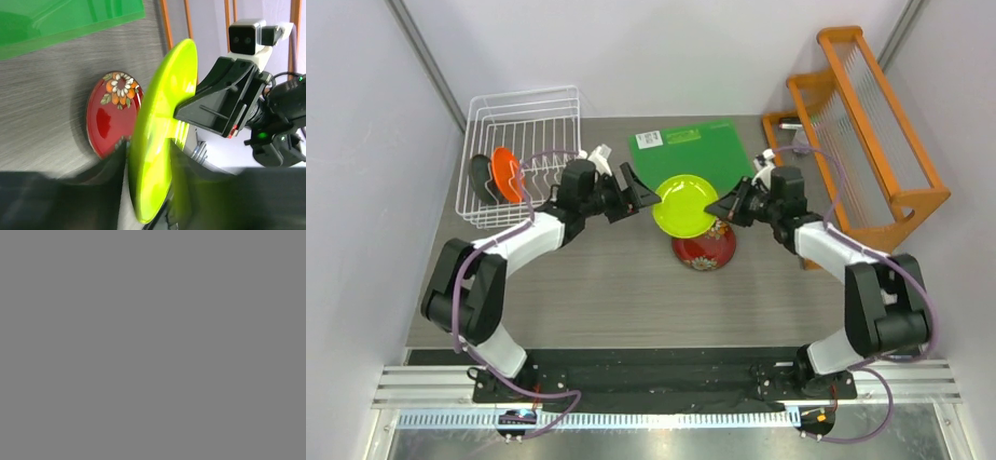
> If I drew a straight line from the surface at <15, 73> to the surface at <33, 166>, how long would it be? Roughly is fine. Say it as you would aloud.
One hundred four millimetres.
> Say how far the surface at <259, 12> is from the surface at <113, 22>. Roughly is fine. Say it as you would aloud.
Four hundred eighty millimetres.
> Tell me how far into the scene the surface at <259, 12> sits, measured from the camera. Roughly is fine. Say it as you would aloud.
Five hundred sixty-two millimetres.
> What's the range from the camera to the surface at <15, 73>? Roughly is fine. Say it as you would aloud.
One hundred ninety-seven millimetres.
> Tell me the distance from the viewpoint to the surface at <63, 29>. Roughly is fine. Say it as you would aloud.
Two hundred forty-four millimetres.
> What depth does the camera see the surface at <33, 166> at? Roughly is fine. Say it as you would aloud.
Two hundred thirteen millimetres.
